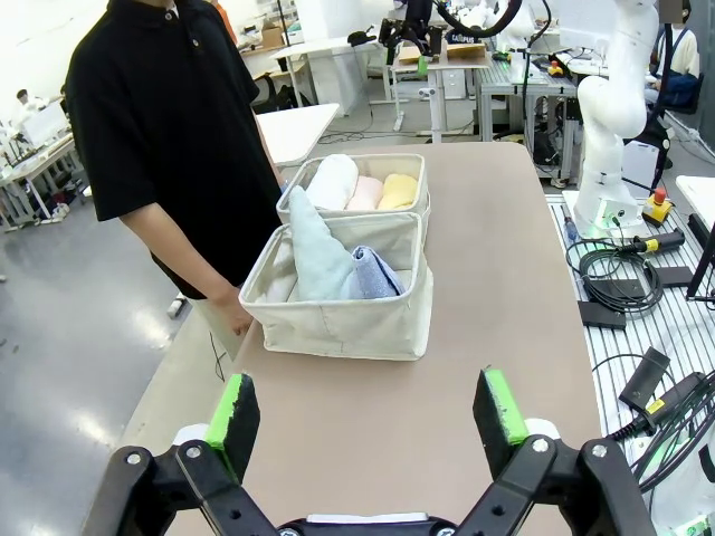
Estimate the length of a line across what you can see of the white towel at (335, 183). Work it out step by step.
Actual span ≈ 8.9 cm
Opposite edges: (316, 173), (354, 193)
Span in pixels = √((354 − 316)² + (193 − 173)²) = 43 px
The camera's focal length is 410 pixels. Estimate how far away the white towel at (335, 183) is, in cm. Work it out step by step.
Depth = focal length × actual span ÷ span in pixels = 410 × 8.9 ÷ 43 = 84.9 cm
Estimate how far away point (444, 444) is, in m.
0.506
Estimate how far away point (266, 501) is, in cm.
48.0
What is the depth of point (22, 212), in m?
3.765
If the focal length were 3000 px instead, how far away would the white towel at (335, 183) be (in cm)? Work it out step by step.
Depth = focal length × actual span ÷ span in pixels = 3000 × 8.9 ÷ 43 = 620.9 cm
